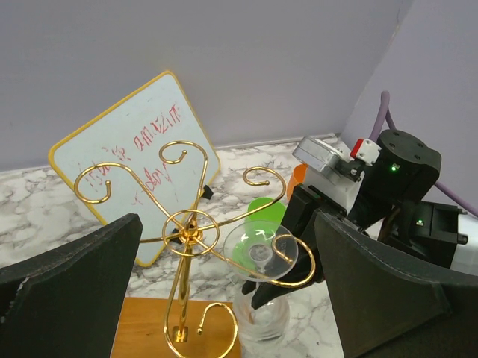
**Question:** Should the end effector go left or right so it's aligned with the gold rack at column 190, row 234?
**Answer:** left

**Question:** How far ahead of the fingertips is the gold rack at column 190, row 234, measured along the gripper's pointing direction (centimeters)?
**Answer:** Close to 6.6 centimeters.

